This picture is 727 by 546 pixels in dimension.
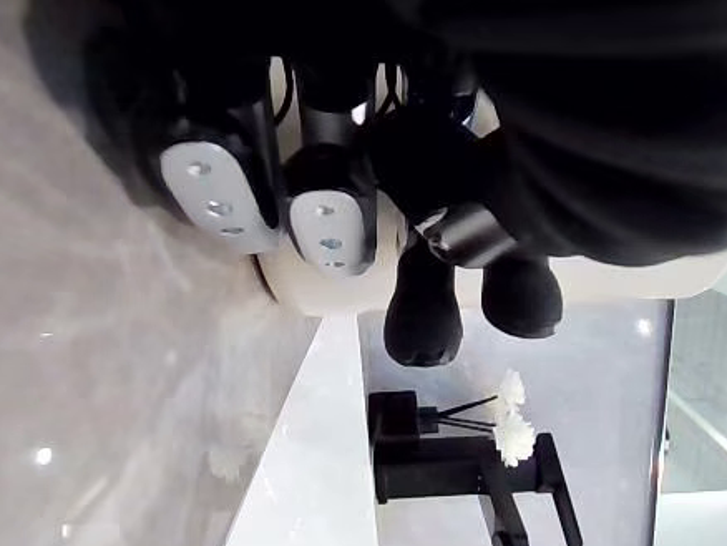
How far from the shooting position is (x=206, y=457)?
0.120 metres

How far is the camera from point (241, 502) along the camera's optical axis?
5.45 inches

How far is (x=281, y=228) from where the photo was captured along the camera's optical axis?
4.17 inches

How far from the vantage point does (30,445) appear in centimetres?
7.0

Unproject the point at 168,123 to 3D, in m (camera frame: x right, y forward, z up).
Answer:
(-0.032, 0.087, 0.025)

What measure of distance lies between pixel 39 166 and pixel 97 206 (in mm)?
12

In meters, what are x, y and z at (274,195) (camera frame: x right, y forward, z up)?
(-0.017, 0.099, 0.015)

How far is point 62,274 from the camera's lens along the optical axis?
0.077 m

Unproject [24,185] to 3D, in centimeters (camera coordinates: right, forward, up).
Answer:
(-4.5, 7.0, 1.1)

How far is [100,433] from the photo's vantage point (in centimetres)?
8.4

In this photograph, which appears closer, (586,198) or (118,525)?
(586,198)

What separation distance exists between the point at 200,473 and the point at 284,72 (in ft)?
0.297

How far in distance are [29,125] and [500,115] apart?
0.063 m

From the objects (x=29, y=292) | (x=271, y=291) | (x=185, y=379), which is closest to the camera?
(x=29, y=292)

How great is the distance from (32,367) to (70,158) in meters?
0.031

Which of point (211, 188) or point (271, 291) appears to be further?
point (271, 291)

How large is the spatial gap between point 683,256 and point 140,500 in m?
0.098

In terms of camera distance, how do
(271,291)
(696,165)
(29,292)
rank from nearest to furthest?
(696,165) → (29,292) → (271,291)

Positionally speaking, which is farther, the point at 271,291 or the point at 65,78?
the point at 271,291

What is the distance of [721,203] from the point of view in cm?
5.3

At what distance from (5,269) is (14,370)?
1.3 cm

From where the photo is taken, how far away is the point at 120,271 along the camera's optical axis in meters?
0.091

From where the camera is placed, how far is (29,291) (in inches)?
2.78
